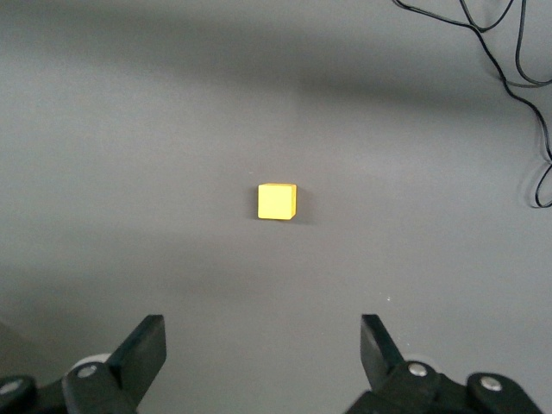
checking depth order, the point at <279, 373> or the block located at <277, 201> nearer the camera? the block located at <277, 201>
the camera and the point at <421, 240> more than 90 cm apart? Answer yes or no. no
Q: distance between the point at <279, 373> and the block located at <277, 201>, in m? ~0.311 m
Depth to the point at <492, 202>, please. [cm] ~51.9 cm
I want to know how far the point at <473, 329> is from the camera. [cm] ~54.6 cm
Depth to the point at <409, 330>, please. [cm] ~55.3 cm
